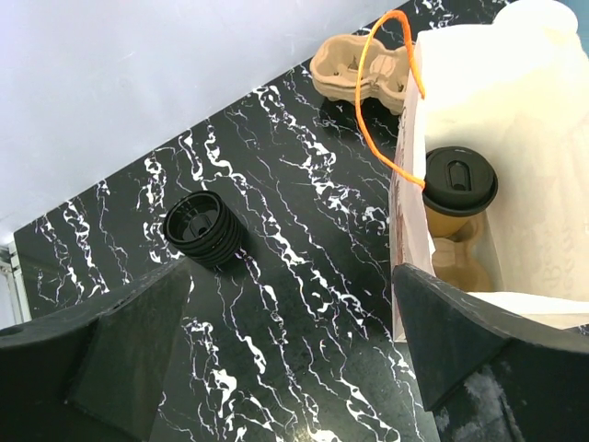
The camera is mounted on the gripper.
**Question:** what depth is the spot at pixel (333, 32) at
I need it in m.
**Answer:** Approximately 0.64 m.

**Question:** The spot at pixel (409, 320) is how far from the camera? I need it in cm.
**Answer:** That's 13 cm.

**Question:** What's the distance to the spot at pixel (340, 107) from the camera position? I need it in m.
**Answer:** The depth is 0.60 m.

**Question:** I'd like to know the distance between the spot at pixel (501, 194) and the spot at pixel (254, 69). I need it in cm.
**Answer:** roughly 44 cm

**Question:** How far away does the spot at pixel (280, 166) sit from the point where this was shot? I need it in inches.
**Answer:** Approximately 23 in.

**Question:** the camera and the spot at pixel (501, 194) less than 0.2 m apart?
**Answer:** No

